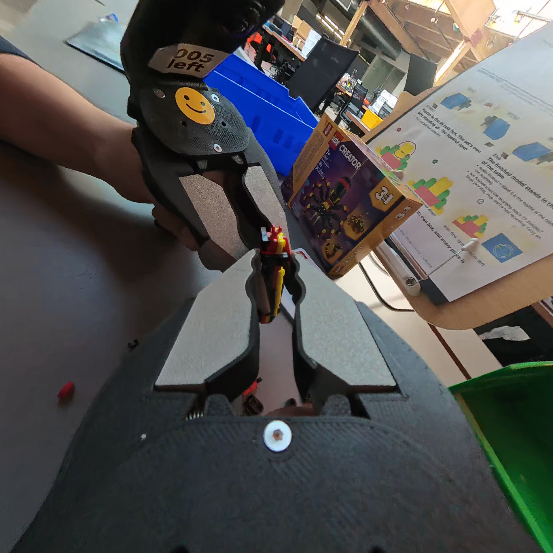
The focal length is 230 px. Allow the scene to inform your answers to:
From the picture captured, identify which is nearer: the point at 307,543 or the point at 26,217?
the point at 307,543

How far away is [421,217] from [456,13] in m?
7.020

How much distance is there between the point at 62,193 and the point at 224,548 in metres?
0.277

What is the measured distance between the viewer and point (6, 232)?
0.549 feet

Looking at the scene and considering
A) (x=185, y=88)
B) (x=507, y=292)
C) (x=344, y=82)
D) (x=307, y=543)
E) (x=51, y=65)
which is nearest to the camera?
(x=307, y=543)

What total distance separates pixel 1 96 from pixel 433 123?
49.1 cm

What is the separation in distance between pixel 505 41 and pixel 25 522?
7.993m

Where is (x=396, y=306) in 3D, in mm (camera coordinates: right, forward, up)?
(197, 380, -49)

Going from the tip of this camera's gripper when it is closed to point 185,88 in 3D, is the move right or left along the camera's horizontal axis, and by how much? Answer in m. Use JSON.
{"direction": "left", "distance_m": 0.058}

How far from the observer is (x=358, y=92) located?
170.72 inches

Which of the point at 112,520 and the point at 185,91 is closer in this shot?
the point at 112,520

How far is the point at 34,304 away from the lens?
15.0 centimetres

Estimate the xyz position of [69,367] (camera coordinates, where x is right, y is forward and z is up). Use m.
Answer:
(-0.125, 0.140, -0.055)

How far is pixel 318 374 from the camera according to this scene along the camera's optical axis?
0.068m

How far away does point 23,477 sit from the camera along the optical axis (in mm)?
109

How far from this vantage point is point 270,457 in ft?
0.153

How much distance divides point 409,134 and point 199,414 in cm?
46.2

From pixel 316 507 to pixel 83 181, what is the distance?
0.993ft

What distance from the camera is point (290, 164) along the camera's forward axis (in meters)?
0.465

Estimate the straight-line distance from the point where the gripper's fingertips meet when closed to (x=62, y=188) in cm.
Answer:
21.3

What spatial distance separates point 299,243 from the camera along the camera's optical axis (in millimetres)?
355

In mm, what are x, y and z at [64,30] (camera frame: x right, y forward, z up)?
(-359, 393, 417)

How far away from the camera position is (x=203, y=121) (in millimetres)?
153

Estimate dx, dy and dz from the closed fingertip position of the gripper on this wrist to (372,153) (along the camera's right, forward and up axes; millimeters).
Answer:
(133, 166, 155)

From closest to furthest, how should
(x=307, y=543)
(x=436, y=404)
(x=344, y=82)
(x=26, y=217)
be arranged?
(x=307, y=543), (x=436, y=404), (x=26, y=217), (x=344, y=82)

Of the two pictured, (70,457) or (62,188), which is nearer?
(70,457)

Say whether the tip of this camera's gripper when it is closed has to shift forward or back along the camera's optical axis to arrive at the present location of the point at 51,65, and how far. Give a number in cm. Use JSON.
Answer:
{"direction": "forward", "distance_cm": 16.1}
